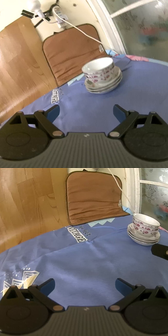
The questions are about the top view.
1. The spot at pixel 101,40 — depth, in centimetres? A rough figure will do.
It's about 62 centimetres away.
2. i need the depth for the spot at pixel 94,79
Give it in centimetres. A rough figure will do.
About 25 centimetres.
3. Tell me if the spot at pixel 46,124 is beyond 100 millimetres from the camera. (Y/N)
N
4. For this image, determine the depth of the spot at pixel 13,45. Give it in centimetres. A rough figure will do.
Roughly 45 centimetres from the viewpoint.
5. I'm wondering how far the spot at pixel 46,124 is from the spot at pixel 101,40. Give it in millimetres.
Somewhere around 667 millimetres.
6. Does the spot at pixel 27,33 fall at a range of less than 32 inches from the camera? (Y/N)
Y
